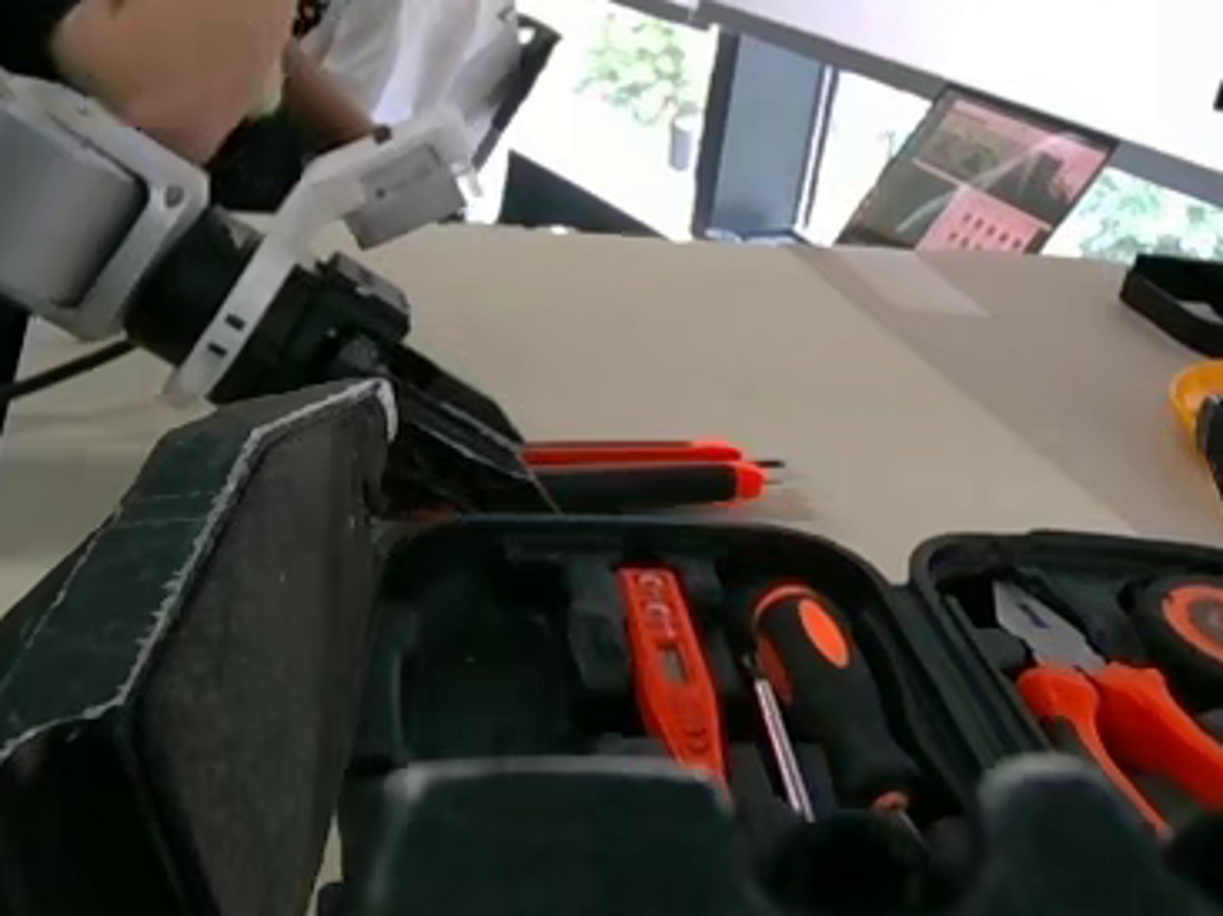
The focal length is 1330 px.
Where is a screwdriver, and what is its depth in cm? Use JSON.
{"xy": [813, 663], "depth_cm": 33.6}
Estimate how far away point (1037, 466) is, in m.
0.537
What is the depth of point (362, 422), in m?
0.099
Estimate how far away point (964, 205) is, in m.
1.176
